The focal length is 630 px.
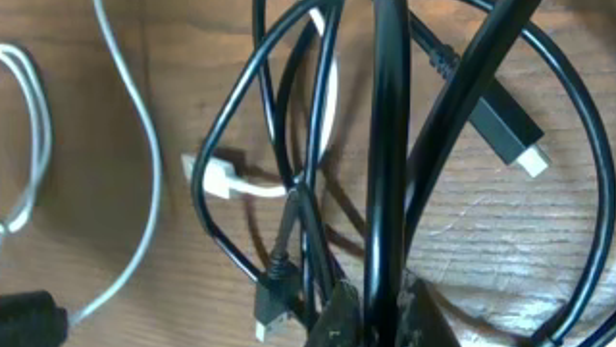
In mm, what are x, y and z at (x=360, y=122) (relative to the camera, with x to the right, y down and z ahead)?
(19, -18, 222)

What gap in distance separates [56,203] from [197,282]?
3.99 inches

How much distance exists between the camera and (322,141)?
0.232m

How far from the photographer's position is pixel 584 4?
0.174 metres

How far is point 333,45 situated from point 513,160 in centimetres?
7.4

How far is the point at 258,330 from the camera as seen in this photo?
242 millimetres

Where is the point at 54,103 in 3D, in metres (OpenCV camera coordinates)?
(-0.127, -0.036, 0.326)

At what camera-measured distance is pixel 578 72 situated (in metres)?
0.176

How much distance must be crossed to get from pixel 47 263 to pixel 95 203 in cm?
5.1

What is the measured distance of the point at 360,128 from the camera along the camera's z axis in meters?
0.222

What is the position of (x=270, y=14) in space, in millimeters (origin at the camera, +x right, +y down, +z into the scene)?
(-14, -62, 242)

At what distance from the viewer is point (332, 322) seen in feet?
0.268

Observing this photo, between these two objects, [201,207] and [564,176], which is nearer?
[564,176]

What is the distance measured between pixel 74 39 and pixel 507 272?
235mm

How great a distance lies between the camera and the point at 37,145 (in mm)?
335

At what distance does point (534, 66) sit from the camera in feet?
0.604

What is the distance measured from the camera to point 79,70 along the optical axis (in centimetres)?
31.3

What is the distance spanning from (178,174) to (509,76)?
151 mm

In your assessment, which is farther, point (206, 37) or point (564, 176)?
point (206, 37)

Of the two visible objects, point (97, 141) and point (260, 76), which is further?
point (97, 141)

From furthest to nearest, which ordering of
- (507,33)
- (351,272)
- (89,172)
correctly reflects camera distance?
(89,172), (351,272), (507,33)

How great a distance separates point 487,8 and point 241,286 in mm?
146

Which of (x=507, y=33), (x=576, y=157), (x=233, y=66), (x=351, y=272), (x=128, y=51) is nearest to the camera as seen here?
(x=507, y=33)
